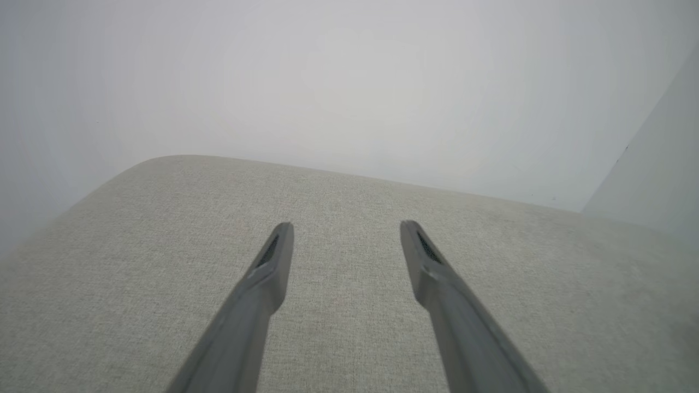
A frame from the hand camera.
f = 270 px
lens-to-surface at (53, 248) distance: 10 in.
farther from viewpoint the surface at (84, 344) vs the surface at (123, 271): The surface at (123, 271).
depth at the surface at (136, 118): 22 in.
